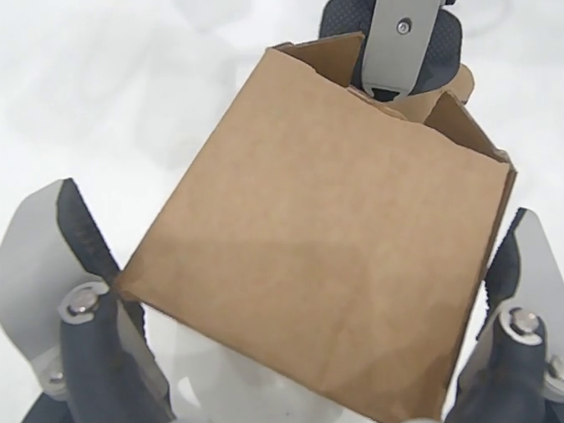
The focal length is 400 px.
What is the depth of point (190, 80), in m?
0.203
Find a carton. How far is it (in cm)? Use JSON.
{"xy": [336, 196], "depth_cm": 10.3}
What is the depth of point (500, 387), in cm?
7.2
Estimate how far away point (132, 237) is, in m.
0.170
